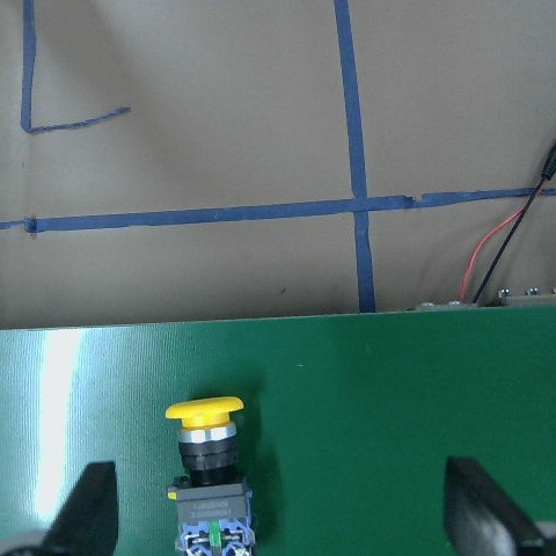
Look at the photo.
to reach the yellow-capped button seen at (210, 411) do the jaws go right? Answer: No
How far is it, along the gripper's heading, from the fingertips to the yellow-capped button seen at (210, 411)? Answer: 10.5 cm
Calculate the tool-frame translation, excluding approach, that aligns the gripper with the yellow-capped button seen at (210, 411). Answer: 2.6 cm left / 2.0 cm down
